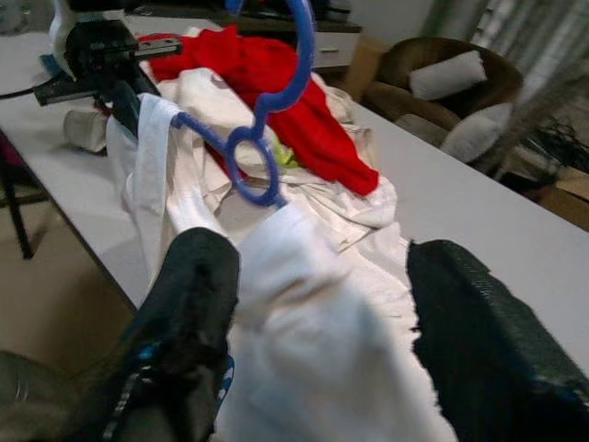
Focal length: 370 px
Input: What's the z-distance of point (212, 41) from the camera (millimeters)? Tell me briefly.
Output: Point (212, 41) sits 545 mm from the camera.
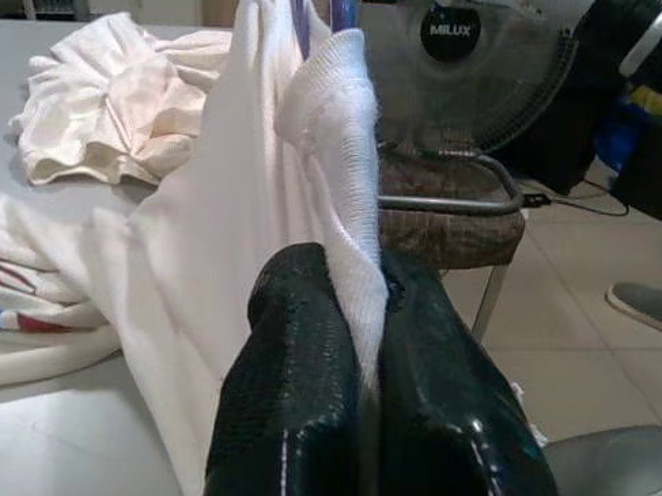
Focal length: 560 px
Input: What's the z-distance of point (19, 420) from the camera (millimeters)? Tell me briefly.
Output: Point (19, 420) sits 283 mm from the camera.
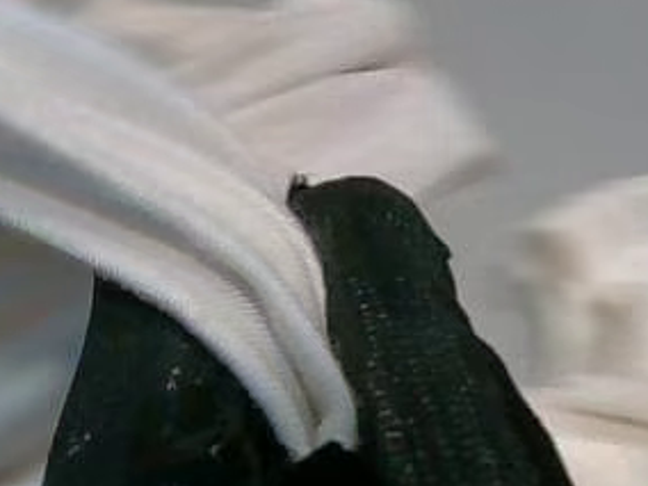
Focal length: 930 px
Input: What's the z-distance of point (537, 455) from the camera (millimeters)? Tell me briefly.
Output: Point (537, 455) sits 64 mm from the camera.
